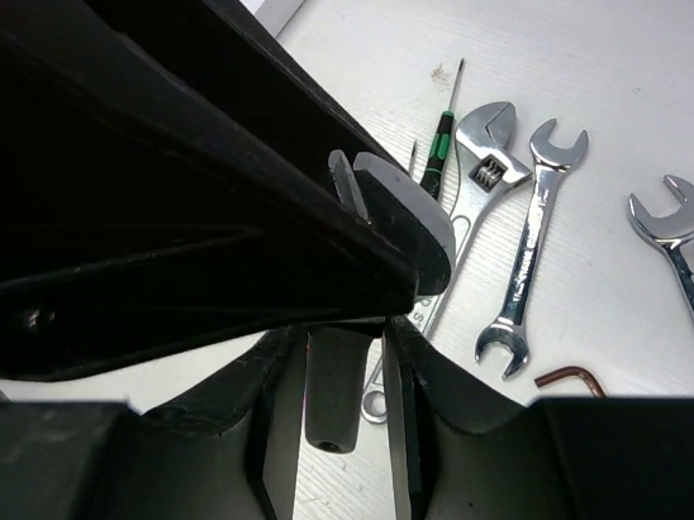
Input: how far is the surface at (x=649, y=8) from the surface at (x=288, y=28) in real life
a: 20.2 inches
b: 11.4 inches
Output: b
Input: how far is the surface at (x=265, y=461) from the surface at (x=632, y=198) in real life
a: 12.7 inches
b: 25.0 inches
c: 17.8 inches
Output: a
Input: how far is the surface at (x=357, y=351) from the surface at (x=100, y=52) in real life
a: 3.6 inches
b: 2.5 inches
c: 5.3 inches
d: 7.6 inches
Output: a
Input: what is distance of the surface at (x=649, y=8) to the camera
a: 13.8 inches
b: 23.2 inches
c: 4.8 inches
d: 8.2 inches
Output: a
